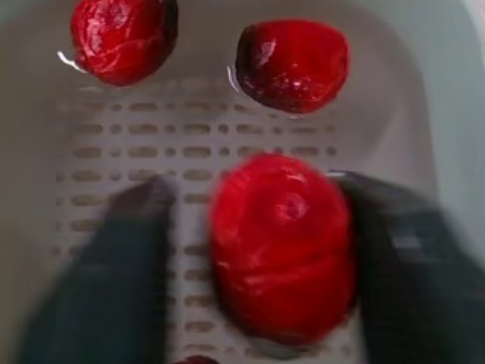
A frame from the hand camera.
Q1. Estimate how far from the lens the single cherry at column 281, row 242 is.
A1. 8.2 centimeters

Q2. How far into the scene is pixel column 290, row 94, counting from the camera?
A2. 15.7 centimeters

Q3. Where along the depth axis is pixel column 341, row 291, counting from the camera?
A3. 8.3 centimeters

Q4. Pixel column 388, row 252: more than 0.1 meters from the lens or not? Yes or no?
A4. no

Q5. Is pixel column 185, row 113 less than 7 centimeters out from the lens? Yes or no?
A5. no

